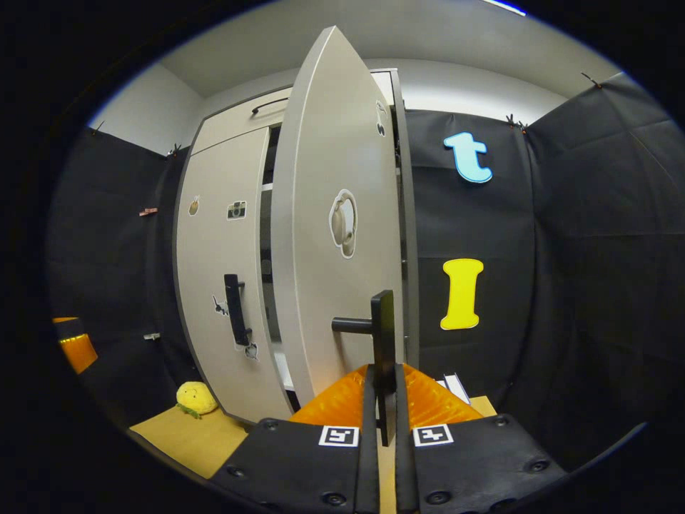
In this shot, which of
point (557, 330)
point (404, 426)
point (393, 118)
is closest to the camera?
point (404, 426)

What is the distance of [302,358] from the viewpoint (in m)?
0.106

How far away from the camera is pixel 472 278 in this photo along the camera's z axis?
77.0 centimetres

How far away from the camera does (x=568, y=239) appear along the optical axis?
0.523 meters

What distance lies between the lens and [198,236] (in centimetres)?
42.0

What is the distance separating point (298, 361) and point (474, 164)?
0.987m

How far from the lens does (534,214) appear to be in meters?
0.721

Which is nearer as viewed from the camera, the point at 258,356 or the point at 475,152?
the point at 258,356

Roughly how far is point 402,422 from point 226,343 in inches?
18.05

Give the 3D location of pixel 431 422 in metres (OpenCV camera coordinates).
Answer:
(0.031, 0.075, 0.063)

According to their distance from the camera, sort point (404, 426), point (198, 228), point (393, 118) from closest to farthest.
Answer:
point (404, 426), point (393, 118), point (198, 228)

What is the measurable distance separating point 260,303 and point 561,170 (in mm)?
1105

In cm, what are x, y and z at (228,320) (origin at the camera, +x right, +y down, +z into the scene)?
(-23.4, 13.8, 40.4)

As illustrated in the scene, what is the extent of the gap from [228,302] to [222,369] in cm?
23.1

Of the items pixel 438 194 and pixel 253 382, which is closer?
pixel 253 382

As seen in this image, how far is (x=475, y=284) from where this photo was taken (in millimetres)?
768

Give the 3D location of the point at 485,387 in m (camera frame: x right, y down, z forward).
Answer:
(0.649, 0.716, 0.764)

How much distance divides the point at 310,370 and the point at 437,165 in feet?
3.011

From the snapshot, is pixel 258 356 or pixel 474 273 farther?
pixel 474 273

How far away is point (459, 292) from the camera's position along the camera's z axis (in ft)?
2.557

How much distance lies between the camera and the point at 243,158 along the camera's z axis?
0.403 metres

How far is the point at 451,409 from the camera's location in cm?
7.0

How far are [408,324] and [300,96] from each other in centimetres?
33.1
